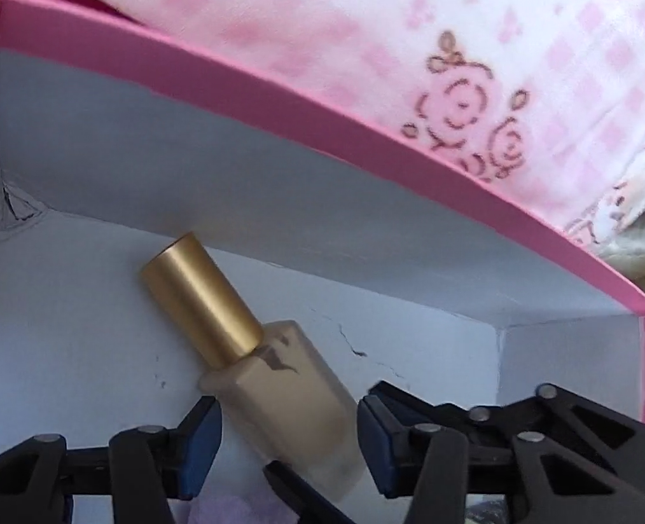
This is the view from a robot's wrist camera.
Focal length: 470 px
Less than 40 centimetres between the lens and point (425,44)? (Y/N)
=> Y
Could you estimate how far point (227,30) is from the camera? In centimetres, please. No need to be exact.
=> 17
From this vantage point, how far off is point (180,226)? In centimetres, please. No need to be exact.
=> 16
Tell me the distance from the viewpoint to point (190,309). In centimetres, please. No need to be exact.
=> 16
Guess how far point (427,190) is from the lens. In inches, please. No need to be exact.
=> 5
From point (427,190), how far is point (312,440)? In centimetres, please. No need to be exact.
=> 10
